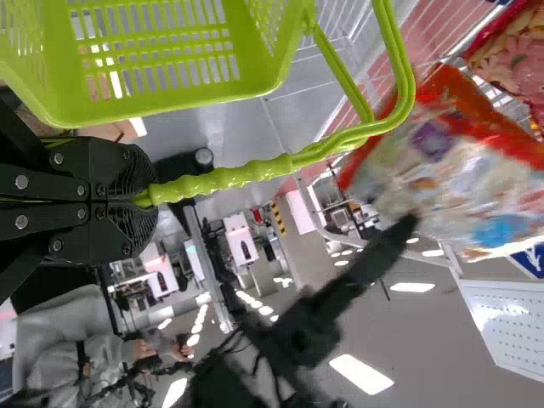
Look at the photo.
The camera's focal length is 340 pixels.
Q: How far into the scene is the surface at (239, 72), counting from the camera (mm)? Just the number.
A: 332
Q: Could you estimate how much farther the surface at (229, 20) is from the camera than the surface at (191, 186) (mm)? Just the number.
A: 137
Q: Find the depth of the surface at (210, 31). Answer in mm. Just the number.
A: 327
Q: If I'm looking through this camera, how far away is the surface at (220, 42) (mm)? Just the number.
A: 329
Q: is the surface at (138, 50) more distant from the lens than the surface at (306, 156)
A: Yep.
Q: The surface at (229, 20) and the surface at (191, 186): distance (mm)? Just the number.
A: 219
